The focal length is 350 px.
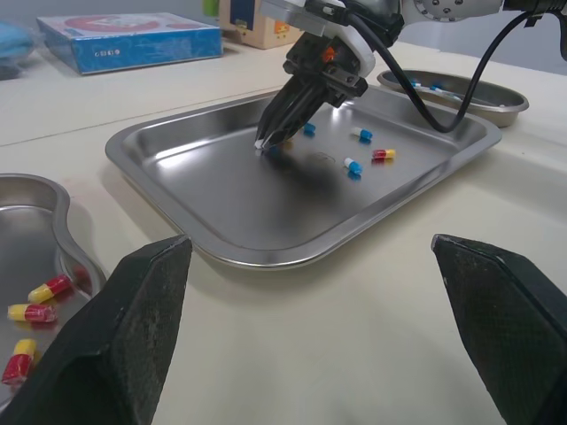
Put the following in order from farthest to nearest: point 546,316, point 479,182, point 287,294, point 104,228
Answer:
point 479,182 > point 104,228 > point 287,294 > point 546,316

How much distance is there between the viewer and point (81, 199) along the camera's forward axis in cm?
22.8

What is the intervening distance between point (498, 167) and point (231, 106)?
24.4 centimetres

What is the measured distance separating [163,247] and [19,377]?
3.60 inches

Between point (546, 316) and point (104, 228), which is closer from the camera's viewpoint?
point (546, 316)

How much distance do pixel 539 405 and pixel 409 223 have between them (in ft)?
0.555

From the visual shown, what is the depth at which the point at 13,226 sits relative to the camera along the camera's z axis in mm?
195

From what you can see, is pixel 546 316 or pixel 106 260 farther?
pixel 106 260

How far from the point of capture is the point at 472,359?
0.272 ft

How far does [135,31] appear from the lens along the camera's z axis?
50.8cm

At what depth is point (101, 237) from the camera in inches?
7.77

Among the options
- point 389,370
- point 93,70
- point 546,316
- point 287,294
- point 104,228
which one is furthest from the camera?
point 93,70

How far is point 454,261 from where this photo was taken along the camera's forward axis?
92mm

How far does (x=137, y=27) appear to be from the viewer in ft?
1.765

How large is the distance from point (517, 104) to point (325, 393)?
411mm

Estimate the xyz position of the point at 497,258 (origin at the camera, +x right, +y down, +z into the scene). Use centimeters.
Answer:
(4.6, 1.0, 7.6)

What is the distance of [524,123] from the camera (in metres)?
0.386

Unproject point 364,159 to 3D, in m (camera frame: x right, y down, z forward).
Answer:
(0.066, -0.045, 0.299)

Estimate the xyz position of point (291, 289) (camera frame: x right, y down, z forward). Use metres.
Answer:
(0.003, 0.039, 0.175)

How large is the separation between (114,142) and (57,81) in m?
0.279

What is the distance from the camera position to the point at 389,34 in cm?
27.0

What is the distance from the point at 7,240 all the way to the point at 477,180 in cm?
31.9
